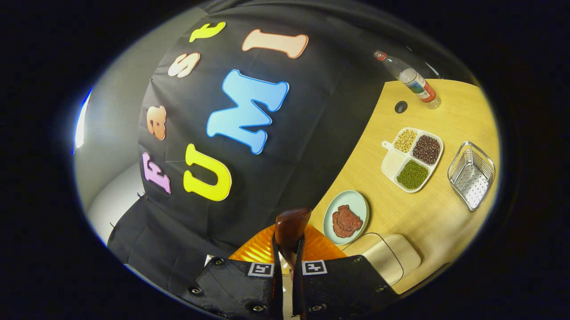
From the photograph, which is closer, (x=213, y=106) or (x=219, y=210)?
(x=213, y=106)

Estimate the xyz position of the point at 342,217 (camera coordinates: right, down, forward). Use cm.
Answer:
(17.6, 19.9, 40.1)

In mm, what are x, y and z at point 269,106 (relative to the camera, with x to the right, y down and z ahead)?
(-70, -255, 528)

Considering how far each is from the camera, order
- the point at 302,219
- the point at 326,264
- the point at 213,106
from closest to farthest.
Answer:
the point at 326,264
the point at 302,219
the point at 213,106

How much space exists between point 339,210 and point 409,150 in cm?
30.4

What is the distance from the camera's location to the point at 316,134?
0.558 metres

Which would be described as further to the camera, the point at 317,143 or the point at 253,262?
the point at 317,143

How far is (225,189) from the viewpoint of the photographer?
66.0cm

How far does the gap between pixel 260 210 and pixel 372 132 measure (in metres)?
0.655

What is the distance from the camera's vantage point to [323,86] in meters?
0.478

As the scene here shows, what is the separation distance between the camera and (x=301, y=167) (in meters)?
0.614

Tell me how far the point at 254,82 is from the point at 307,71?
22.0 cm

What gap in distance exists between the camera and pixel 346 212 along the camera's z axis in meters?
0.397

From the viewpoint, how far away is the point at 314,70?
45.4 centimetres

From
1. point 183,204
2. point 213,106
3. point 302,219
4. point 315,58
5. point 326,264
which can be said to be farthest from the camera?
point 183,204

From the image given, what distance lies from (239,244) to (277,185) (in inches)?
22.00

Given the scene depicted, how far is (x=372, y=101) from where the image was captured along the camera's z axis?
478 millimetres

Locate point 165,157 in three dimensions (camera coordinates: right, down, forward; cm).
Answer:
(-71.6, -3.3, 62.2)

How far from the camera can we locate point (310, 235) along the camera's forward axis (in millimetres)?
106

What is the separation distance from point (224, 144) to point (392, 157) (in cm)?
63.2

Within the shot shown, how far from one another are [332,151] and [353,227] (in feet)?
1.176

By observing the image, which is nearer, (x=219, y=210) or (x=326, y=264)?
(x=326, y=264)

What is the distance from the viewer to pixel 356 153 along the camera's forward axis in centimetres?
51.8
